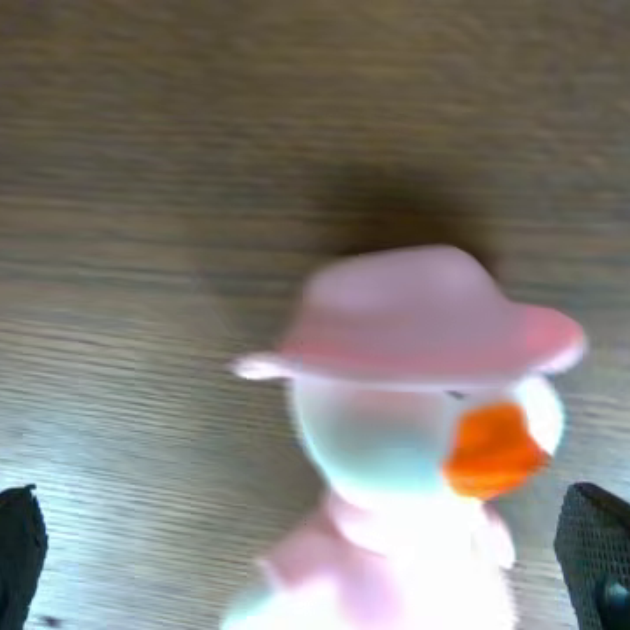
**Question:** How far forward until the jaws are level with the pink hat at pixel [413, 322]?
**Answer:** Approx. 2.5 cm.

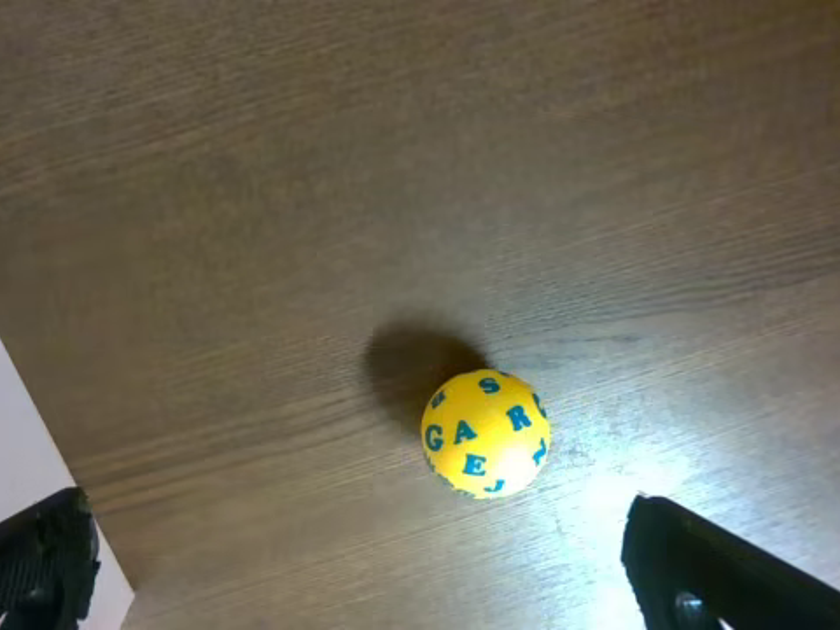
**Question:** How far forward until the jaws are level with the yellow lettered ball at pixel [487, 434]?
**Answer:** Approx. 14.6 cm.

